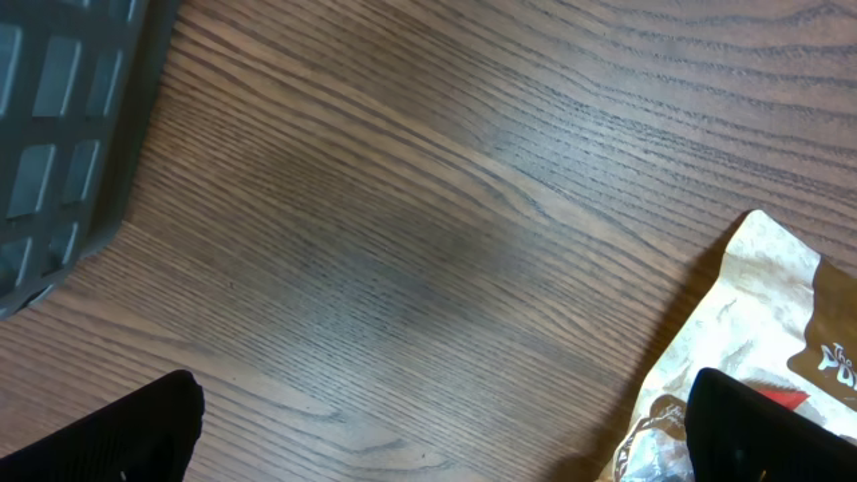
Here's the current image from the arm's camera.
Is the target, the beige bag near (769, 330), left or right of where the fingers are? Right
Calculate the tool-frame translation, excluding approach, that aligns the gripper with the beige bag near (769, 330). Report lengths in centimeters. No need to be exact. Right 15 cm, down 5 cm
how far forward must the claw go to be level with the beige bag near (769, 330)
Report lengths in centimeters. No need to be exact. 8 cm
